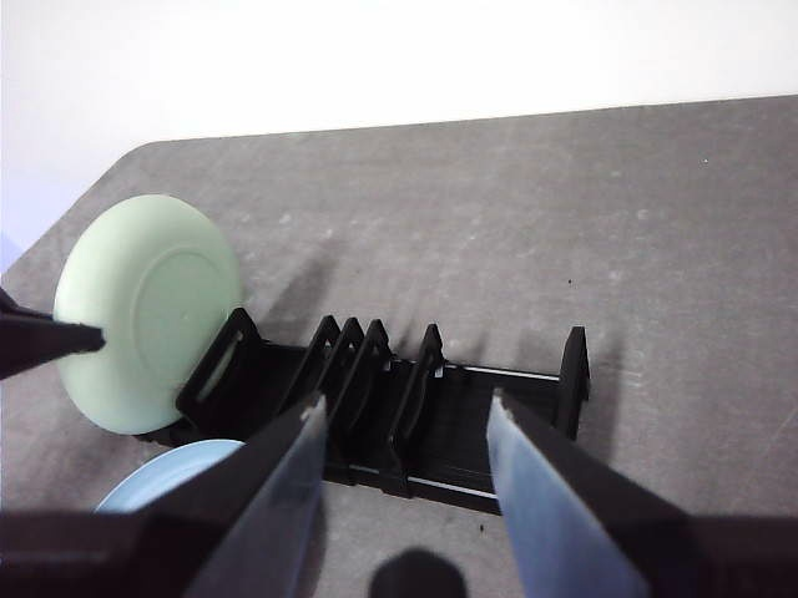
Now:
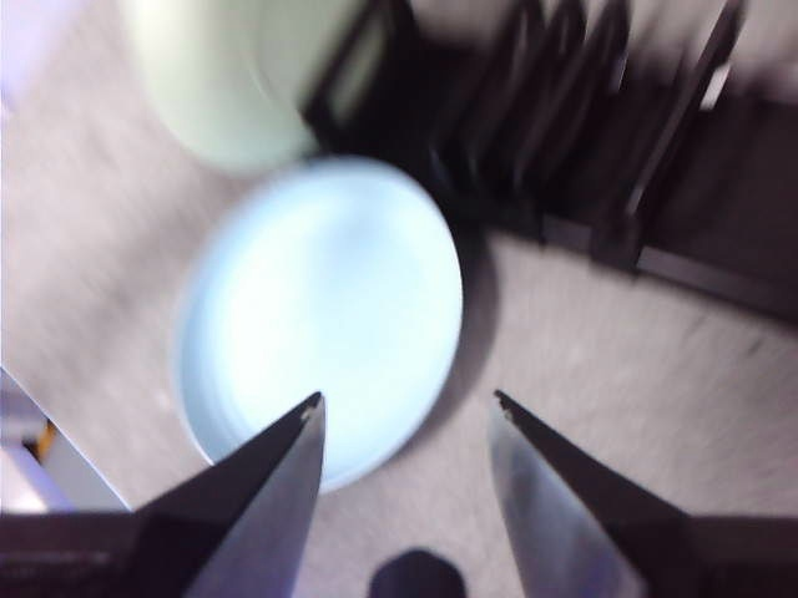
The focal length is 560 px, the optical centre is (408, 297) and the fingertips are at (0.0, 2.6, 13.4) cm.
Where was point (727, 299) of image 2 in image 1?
[461, 505]
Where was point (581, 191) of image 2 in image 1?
[373, 442]
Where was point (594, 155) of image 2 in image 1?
[379, 415]
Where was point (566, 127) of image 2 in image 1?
[358, 396]
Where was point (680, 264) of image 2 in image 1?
[433, 485]
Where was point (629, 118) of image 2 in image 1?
[397, 388]
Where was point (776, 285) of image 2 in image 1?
[483, 489]
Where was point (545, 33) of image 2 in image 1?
[340, 337]
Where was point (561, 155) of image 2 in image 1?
[357, 417]
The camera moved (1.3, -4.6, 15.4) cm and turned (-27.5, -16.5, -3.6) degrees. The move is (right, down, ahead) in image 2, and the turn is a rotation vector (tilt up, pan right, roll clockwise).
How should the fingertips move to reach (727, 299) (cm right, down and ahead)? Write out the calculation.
Match in image 1: (461, 505)
Lens distortion: small
Without the rotation = (461, 505) rotated by (27.5, 16.5, 3.6) degrees = (622, 238)
Parallax in x = 622 - 727 = -105 px
Pixels from centre = 622 - 408 = 214 px
Depth = (focal length * move right - pixels from centre * move ahead) / parallax = (560 * 1.3 - 214 * 15.4) / (-105) = (728 - 3295.6) / (-105) = -2567.6 / (-105) = 24.5 cm
Right of the camera ~ 13.8 cm
Down from the camera ~ 0.1 cm
Offset = (right, down, depth) - fingertips = (13.8, 0.1, 24.5) - (0.0, 2.6, 13.4) = (13.8, -2.5, 11.1) cm
Is that point where the fingertips would close? no
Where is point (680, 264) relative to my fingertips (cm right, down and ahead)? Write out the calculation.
Match in image 1: (433, 485)
Lens distortion: small
Without the rotation = (433, 485) rotated by (27.5, 16.5, 3.6) degrees = (596, 216)
Parallax in x = 596 - 680 = -84 px
Pixels from centre = 596 - 408 = 188 px
Depth = (focal length * move right - pixels from centre * move ahead) / parallax = (560 * 1.3 - 188 * 15.4) / (-84) = (728 - 2895.2) / (-84) = -2167.2 / (-84) = 25.8 cm
Right of the camera = (x - centre x) * depth / focal length = (680 - 408) * 25.8 / 560 = 12.5 cm
Down from the camera = (y - centre y) * depth / focal length = (264 - 297) * 25.8 / 560 = -1.5 cm
Offset = (right, down, depth) - fingertips = (12.5, -1.5, 25.8) - (0.0, 2.6, 13.4) = (12.5, -4.1, 12.4) cm
Is that point where the fingertips would close? no
